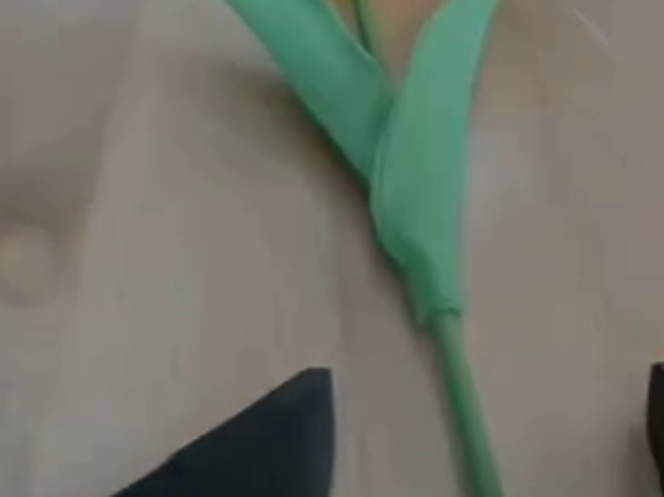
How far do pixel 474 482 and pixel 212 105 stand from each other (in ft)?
0.30

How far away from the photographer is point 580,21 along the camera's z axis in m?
0.15

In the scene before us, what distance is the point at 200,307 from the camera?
11.6 cm

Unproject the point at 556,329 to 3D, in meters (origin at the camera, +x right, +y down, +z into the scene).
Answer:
(0.033, 0.012, 0.103)

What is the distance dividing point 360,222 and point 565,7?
0.241 ft

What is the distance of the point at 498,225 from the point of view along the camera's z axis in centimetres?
11.7

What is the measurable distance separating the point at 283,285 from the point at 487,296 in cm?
3.3

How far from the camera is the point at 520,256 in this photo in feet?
0.37

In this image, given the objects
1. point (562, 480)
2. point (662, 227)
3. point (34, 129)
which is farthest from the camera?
point (34, 129)

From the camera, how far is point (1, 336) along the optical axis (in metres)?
0.12

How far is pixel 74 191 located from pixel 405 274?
0.206ft

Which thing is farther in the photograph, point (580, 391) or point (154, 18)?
point (154, 18)

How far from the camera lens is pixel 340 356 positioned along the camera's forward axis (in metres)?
0.11

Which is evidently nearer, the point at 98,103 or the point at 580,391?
the point at 580,391

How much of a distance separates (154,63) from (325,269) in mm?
69

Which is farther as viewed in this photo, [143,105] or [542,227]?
[143,105]

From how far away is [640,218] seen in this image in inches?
4.48

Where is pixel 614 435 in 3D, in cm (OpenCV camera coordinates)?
(3.8, 2.5, 9.3)

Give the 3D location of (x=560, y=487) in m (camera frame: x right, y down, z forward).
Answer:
(0.030, 0.031, 0.089)

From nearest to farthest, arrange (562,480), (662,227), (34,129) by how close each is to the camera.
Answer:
1. (562,480)
2. (662,227)
3. (34,129)

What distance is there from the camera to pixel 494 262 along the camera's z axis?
0.11m

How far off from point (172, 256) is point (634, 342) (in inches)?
2.95

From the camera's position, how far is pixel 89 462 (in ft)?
0.33
